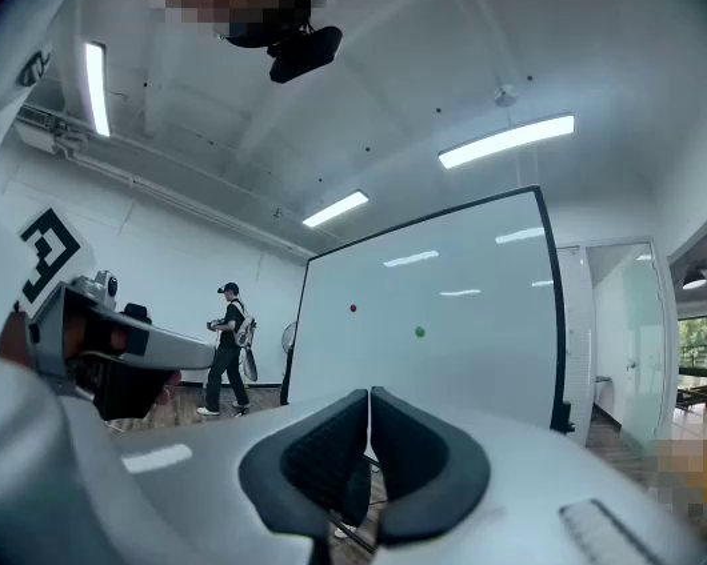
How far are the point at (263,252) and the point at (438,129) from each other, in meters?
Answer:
3.375
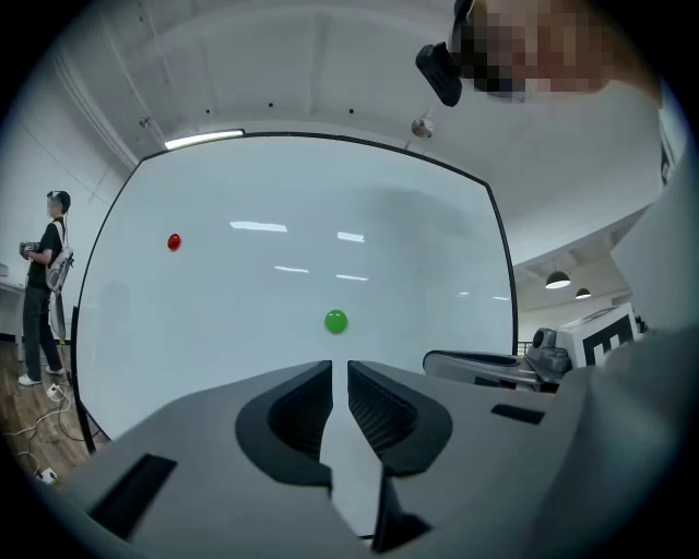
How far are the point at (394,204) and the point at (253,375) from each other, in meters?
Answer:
0.355
